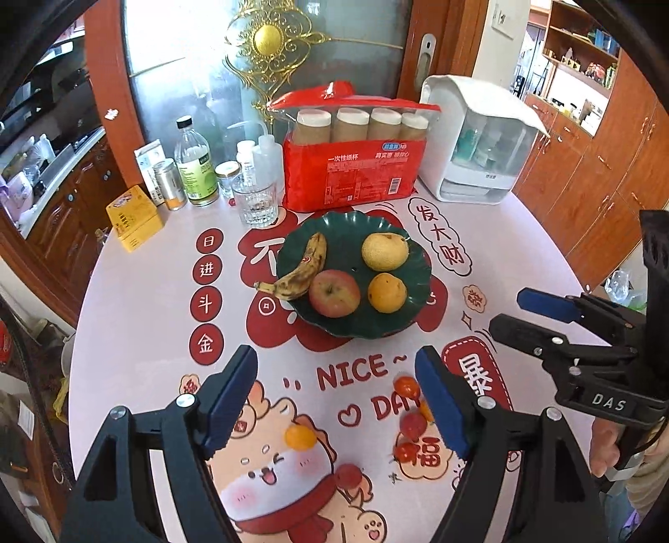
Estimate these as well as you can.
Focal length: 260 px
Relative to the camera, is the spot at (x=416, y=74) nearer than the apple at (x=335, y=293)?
no
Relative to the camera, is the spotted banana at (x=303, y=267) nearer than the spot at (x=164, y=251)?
yes
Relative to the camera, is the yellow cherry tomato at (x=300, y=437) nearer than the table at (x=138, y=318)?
yes
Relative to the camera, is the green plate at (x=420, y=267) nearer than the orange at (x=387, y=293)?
no
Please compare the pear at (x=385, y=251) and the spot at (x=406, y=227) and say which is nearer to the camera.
Going with the pear at (x=385, y=251).
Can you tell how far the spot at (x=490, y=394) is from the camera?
Somewhere near 30.4 cm.
